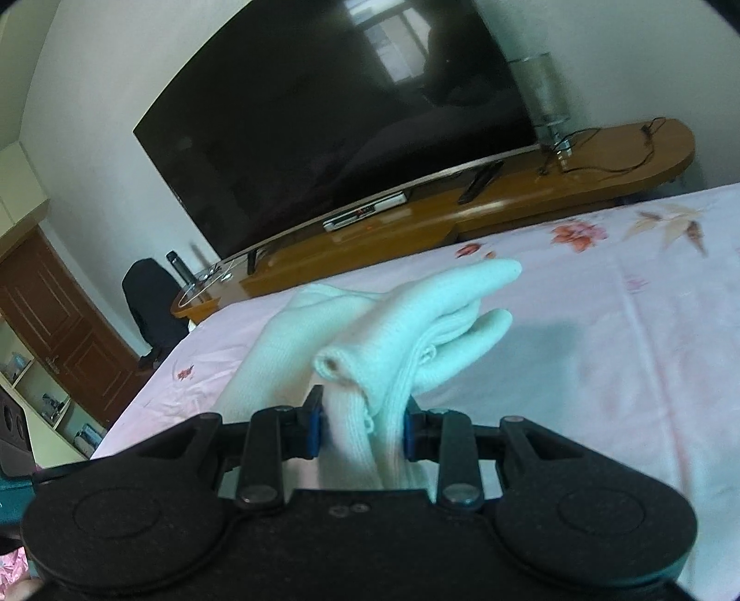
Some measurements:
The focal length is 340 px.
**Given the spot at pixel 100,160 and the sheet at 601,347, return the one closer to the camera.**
The sheet at 601,347.

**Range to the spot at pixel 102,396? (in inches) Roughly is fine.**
~95 in.

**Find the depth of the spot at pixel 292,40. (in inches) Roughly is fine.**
~26 in.

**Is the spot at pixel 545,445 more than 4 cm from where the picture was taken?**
Yes.

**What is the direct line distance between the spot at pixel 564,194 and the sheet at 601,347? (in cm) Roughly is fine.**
~50 cm.

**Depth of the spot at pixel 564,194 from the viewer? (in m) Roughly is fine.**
~0.58 m.

